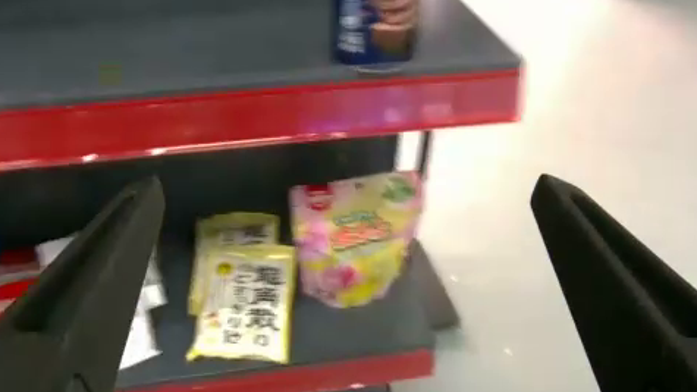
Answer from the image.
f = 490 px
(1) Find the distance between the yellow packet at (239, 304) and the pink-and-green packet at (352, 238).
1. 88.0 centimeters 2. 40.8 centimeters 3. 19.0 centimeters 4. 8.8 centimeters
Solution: 3
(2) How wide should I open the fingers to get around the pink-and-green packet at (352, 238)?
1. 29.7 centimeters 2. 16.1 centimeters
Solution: 2
